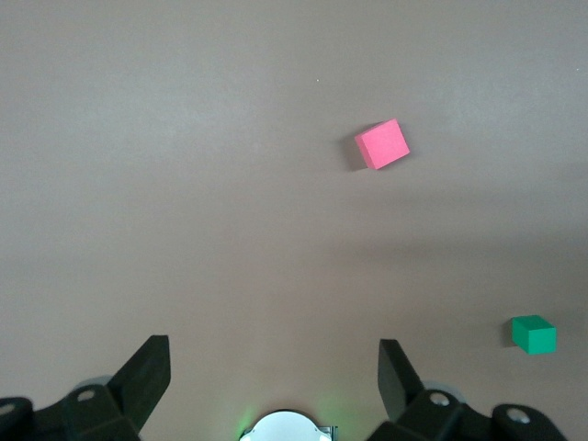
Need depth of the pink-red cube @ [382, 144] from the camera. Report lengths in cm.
55.9 centimeters, roughly.
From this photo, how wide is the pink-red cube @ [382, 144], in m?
Somewhere near 0.070 meters.
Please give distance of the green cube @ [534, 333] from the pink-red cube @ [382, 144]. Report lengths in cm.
Roughly 44.4 centimeters in a straight line.
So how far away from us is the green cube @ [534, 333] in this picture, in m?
Close to 0.639 meters.
